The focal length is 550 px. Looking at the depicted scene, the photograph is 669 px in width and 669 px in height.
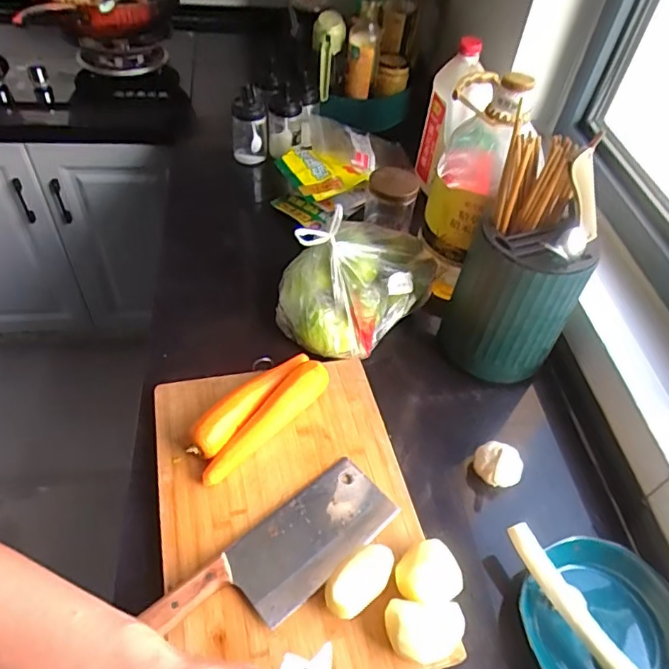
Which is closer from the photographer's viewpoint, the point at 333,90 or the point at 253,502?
the point at 253,502

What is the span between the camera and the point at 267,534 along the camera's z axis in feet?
1.869

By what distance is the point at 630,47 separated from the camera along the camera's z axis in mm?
901

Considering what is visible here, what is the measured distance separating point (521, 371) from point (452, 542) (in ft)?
0.800

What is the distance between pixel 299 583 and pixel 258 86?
918 mm

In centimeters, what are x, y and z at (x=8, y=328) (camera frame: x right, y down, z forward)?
(-85.3, -1.7, 144.6)

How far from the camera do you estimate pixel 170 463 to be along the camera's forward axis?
616 millimetres

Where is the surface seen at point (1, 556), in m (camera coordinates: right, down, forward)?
(-0.203, 0.135, 0.337)

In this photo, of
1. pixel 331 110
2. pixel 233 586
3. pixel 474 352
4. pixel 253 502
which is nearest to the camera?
pixel 233 586

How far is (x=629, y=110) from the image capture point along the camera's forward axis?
3.150 ft

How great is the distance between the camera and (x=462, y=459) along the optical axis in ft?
2.323

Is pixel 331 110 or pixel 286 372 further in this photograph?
pixel 331 110

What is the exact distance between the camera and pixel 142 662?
0.318 metres

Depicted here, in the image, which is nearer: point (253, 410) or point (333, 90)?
point (253, 410)

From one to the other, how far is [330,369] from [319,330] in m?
0.056

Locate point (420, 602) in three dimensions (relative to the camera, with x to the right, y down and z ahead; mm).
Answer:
(80, 249, 513)

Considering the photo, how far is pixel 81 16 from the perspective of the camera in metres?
1.063

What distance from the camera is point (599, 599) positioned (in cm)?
57.0

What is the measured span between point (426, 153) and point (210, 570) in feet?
2.633

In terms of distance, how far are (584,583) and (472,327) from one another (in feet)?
1.054

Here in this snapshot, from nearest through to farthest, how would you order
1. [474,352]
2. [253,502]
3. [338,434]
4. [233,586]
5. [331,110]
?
1. [233,586]
2. [253,502]
3. [338,434]
4. [474,352]
5. [331,110]

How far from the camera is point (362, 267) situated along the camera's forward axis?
2.456 feet

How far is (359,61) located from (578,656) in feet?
3.456
